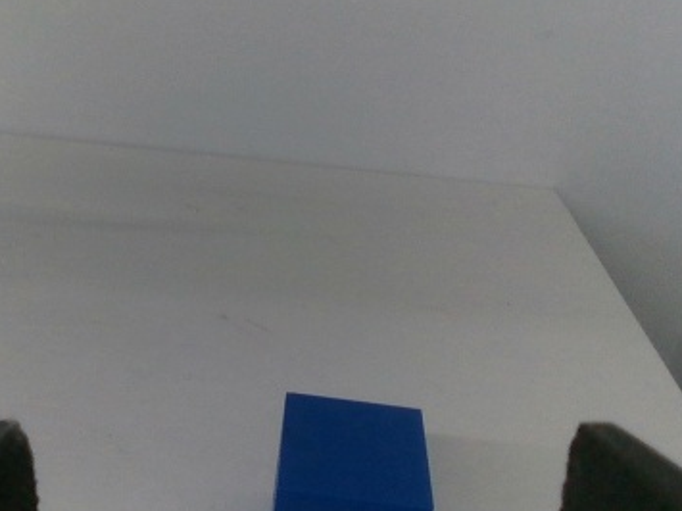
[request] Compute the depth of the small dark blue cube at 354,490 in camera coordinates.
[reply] roughly 26.7 cm
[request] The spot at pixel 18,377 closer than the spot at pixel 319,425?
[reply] no
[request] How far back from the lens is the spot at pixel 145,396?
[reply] roughly 37.4 cm
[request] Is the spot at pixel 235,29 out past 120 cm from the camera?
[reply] no
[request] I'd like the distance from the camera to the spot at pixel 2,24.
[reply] roughly 59.5 cm
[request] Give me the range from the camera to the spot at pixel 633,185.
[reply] roughly 67.8 cm
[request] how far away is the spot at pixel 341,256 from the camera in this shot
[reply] roughly 52.4 cm
